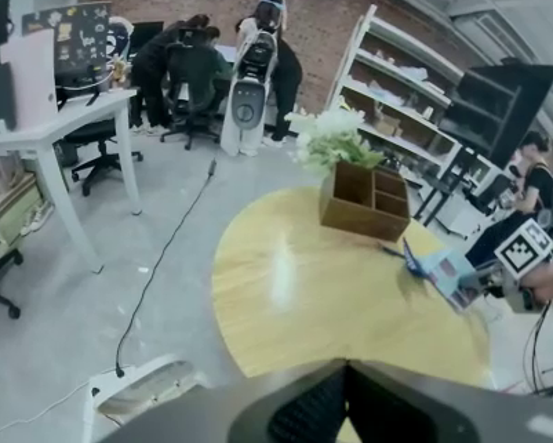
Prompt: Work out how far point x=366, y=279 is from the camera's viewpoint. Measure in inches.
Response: Roughly 13.4 inches.

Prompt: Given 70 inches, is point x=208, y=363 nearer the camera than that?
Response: Yep

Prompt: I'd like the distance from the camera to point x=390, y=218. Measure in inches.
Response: Point x=390, y=218 sits about 15.7 inches away.

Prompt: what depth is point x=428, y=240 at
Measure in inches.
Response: Approximately 18.6 inches.

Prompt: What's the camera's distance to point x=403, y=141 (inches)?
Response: Depth: 101.0 inches.

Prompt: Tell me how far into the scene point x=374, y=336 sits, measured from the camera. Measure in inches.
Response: It's about 10.0 inches away.

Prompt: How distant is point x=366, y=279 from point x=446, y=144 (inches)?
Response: Best guess: 149.0 inches.

